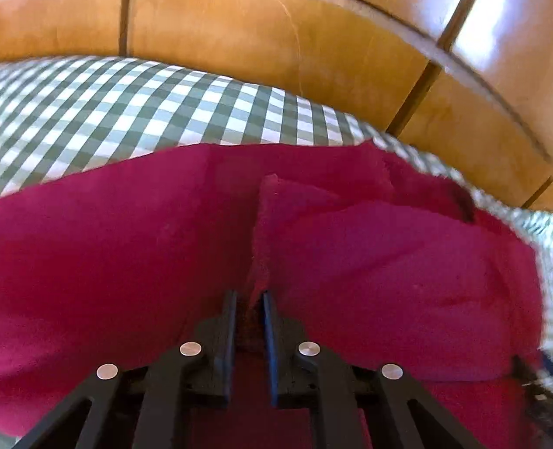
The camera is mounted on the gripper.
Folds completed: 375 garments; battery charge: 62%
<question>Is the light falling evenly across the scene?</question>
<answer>No, bright glare shines off the wood at the upper right while the folds of the dark red cloth are in shadow.</answer>
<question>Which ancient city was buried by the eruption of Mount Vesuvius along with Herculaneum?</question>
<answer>Pompeii</answer>
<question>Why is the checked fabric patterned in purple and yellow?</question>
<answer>It isn't; it's green and white.</answer>
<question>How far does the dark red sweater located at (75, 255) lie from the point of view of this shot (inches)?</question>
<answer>4.1</answer>
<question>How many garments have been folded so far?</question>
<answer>375 garments</answer>
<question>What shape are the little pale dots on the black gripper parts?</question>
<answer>Round</answer>
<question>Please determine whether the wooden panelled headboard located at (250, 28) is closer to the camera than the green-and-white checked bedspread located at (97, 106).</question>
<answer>no</answer>
